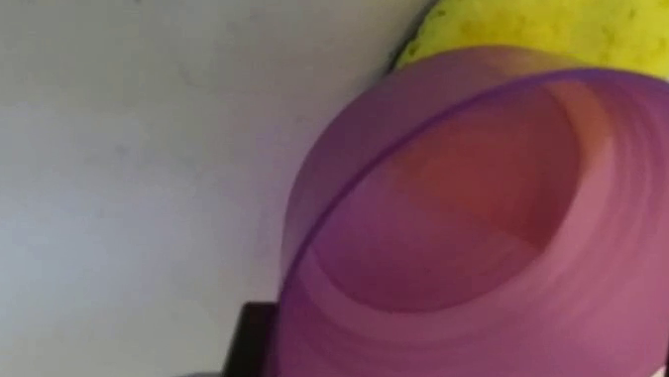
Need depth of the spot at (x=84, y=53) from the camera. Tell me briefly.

Approximately 6.6 inches.

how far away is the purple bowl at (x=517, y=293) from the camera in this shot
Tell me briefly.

Approximately 8.4 inches.

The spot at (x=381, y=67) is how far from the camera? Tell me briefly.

Maybe 7.9 inches.

